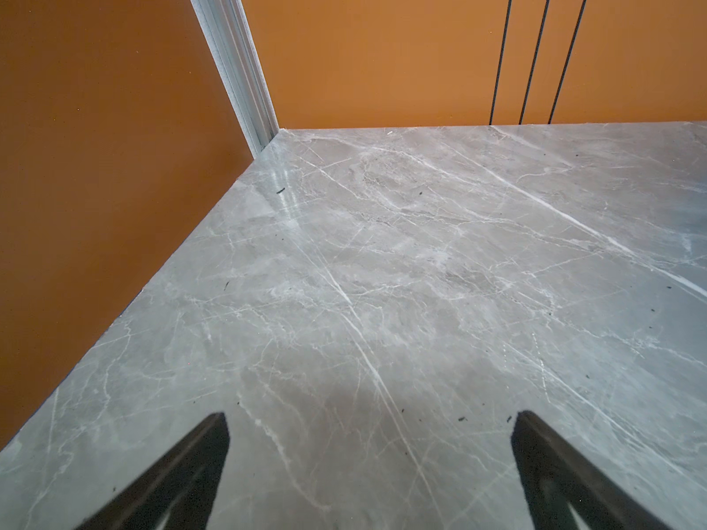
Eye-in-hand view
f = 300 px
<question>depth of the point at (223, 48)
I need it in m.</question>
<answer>0.386 m</answer>
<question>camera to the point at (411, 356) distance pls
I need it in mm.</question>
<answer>189 mm</answer>
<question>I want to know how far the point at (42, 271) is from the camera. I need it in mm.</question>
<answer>221 mm</answer>
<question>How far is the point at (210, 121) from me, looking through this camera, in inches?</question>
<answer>14.8 in</answer>
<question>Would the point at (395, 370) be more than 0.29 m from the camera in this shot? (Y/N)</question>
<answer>N</answer>
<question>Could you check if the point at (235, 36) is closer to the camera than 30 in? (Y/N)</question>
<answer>Y</answer>
